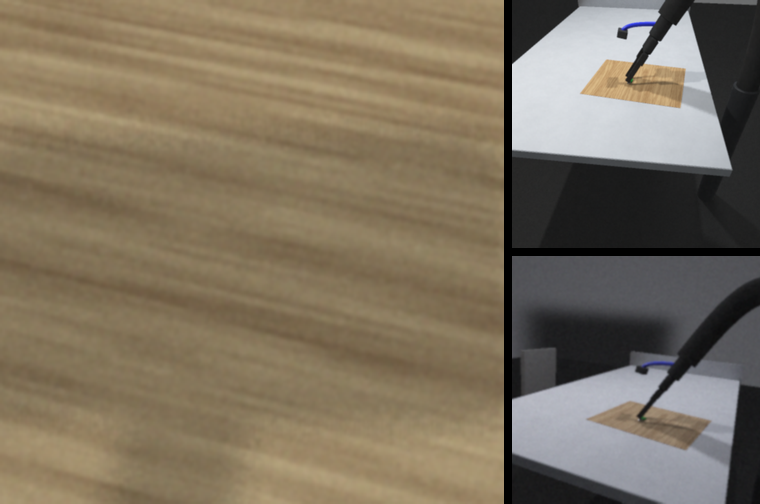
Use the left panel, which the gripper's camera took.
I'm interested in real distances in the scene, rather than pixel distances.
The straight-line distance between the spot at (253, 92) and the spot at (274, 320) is 0.033 m.
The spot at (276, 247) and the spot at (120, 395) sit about 0.029 m from each other.
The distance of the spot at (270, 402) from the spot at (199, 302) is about 0.017 m.
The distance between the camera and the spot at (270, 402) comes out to 0.152 m.
